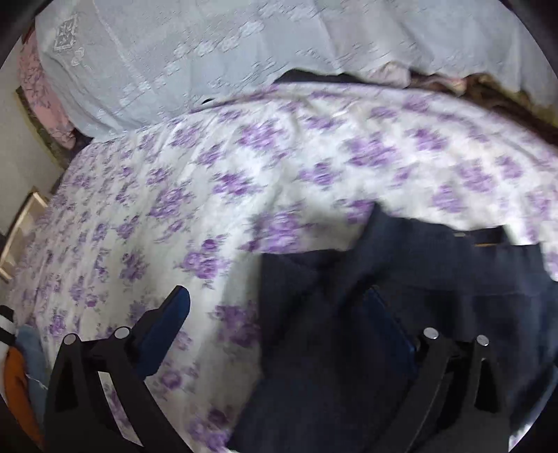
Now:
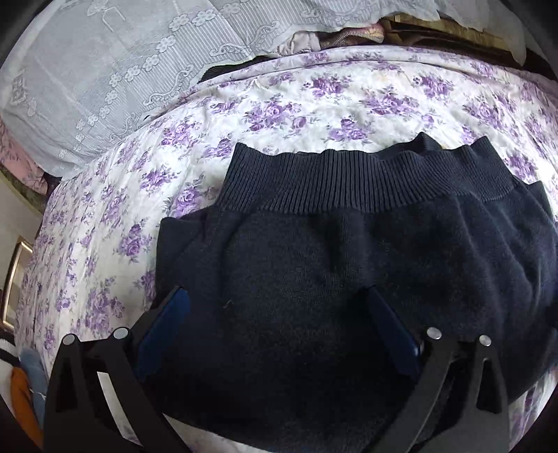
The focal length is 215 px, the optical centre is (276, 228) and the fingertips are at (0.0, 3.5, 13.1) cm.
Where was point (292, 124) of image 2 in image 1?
[396, 173]
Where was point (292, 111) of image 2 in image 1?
[394, 156]
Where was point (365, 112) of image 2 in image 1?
[458, 182]
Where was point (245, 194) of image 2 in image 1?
[374, 255]
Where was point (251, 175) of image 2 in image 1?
[382, 237]
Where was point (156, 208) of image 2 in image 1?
[237, 225]
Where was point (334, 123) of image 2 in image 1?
[435, 186]
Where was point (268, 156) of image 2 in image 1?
[400, 220]
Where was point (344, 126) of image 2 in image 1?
[443, 192]
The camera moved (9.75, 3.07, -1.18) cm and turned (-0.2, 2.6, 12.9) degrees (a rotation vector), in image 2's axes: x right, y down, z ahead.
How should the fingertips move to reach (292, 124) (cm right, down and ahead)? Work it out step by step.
Match in image 1: (396, 173)
Lens distortion: too large to triangulate
Depth ~ 24.0 cm
Right of the camera ~ 2.0 cm
Down from the camera ~ -12.8 cm
From the fingertips = (right, down, depth) - fingertips = (2.0, -12.8, 24.0) - (0.0, 3.5, 13.1) = (2.0, -16.3, 10.9) cm
If I closed now, would that point be between the fingertips? no
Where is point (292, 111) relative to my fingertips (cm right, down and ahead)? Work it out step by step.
Match in image 1: (394, 156)
Lens distortion: too large to triangulate
Depth ~ 25.1 cm
Right of the camera ~ 2.1 cm
Down from the camera ~ -15.4 cm
From the fingertips = (right, down, depth) - fingertips = (2.1, -15.4, 25.1) - (0.0, 3.5, 13.1) = (2.1, -18.9, 12.0) cm
If I closed now, would that point be between the fingertips? no
